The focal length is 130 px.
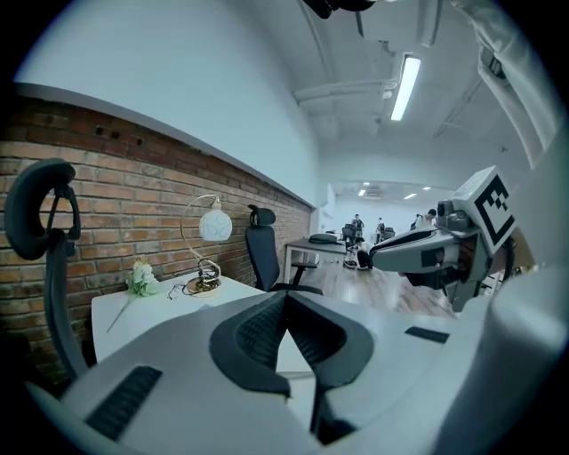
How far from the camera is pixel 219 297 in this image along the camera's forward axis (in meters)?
0.465

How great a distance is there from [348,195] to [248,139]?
4.881m

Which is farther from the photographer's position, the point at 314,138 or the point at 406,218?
the point at 406,218

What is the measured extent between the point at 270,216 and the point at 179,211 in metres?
0.670

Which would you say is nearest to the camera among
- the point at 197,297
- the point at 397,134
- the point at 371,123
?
the point at 197,297

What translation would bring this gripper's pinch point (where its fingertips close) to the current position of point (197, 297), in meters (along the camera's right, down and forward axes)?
(-0.345, 0.215, 0.323)

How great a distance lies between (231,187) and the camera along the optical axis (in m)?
0.891

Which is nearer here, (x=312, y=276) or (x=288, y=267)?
(x=288, y=267)

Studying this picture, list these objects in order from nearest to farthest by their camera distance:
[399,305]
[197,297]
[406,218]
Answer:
[197,297] → [399,305] → [406,218]

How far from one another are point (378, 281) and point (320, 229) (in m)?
1.661

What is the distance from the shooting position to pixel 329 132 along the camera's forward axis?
2461mm

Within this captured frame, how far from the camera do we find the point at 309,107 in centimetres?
180.9

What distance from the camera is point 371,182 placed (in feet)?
8.625

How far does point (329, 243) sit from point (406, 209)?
14.340ft

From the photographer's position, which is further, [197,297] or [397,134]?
[397,134]

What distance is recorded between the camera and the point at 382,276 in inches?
98.94

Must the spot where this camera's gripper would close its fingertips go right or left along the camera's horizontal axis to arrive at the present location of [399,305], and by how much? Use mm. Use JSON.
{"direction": "right", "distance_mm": 1648}

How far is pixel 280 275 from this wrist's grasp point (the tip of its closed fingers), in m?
1.832

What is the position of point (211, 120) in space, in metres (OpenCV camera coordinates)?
(-0.374, -0.544, 0.522)

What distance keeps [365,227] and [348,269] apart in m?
2.428

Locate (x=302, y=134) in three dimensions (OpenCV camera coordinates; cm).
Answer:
(25.6, -137.7, 174.6)

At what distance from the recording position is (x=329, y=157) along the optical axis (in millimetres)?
2826

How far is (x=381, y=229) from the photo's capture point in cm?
430.7

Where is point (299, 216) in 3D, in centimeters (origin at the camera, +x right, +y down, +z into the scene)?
(23.5, -19.5, 226.5)

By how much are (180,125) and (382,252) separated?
0.766 metres

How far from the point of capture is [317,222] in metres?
2.958

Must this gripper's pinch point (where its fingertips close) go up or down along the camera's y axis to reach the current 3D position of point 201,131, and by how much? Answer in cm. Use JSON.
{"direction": "up", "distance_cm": 50.6}
